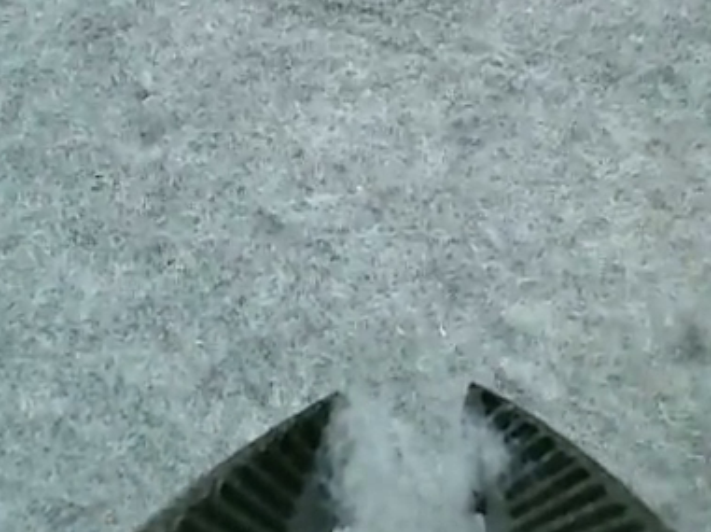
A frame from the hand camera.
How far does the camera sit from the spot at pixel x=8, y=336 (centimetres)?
19.6 cm
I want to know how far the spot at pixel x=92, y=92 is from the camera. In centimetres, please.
22.1 cm
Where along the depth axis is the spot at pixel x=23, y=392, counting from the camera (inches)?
7.5 in
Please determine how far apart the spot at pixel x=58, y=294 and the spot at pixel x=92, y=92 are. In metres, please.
0.056 m
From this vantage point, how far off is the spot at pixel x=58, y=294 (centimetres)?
19.8 cm
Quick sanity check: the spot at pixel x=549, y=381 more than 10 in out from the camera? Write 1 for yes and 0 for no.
0
